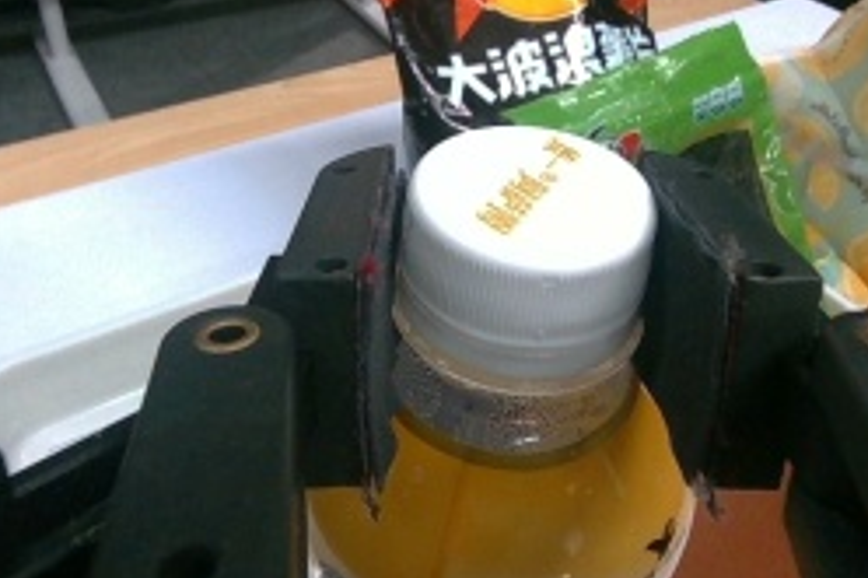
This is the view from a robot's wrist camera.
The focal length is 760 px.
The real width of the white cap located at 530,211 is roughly 1.1 inches.
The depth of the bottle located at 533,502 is 3.7 inches.
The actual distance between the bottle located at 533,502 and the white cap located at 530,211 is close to 1.4 inches.
